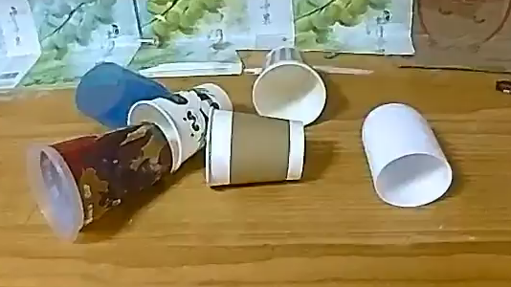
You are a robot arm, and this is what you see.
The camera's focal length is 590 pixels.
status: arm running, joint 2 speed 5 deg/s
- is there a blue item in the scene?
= yes, there is
- will need to grip the plain white cup near column 406, row 157, how wide is it
[centimetres]
= 6.2
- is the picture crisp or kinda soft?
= kinda soft and grainy
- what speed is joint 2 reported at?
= joint 2 is reported at 5 deg/s.
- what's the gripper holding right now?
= no gripper is visible in the photo, so i can't see it holding anything.
